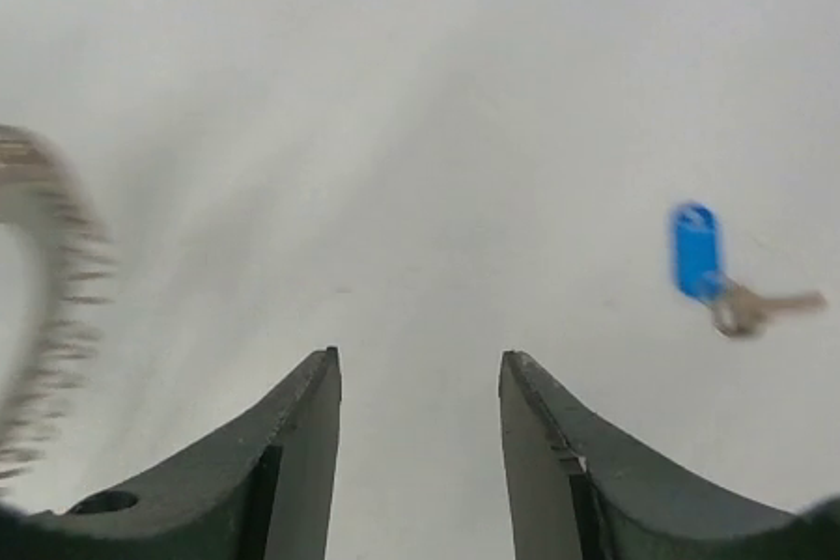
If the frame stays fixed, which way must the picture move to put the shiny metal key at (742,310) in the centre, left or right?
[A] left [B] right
[A]

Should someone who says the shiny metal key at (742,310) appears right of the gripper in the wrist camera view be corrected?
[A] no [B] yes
[A]

